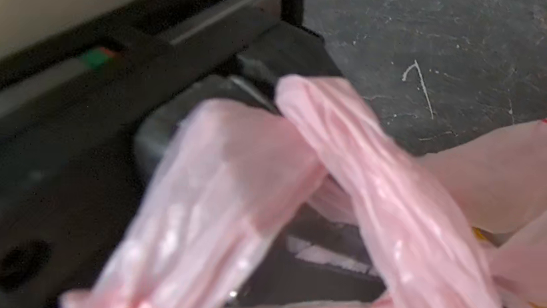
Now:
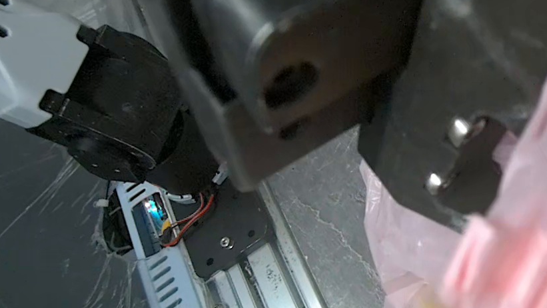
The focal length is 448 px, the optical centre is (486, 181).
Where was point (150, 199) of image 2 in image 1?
out of view
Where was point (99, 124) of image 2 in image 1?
out of view
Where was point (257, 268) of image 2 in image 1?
out of view
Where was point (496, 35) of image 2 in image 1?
moved
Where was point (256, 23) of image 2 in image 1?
moved
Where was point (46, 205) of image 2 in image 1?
out of view
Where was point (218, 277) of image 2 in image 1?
out of view
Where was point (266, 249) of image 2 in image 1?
out of view
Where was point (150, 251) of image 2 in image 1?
out of view
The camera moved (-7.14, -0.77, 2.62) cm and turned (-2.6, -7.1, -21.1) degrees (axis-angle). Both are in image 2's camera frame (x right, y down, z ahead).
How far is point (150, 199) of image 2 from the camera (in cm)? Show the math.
In image 1: out of view, so can't triangulate
Depth by eye ~ 41.7 cm
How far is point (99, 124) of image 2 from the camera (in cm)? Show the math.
In image 1: out of view, so can't triangulate
Depth by eye ~ 29.3 cm
